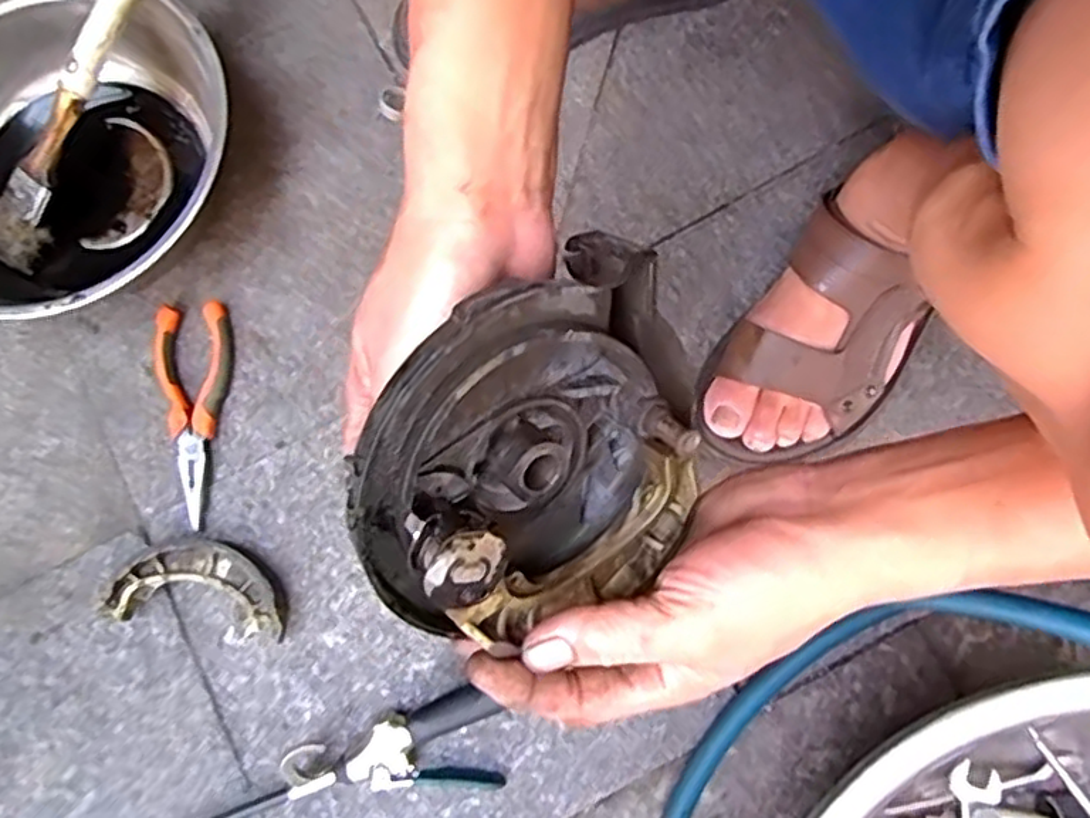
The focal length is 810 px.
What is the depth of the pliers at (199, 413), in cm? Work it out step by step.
Edges: (202, 306), (202, 527)
Actual size across the line of sight ~ 15.2 cm
Size in pixels = 527 - 306 = 221 px
Distance from the camera = focal length * actual size / size in pixels = 810 * 15.2 / 221 = 55.7 cm
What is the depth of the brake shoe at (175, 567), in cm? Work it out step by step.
Edges: (106, 584), (286, 608)
Actual size across the line of sight ~ 11.9 cm
Size in pixels = sqrt((286 - 106)**2 + (608 - 584)**2) = 182 px
Distance from the camera = focal length * actual size / size in pixels = 810 * 11.9 / 182 = 53.0 cm
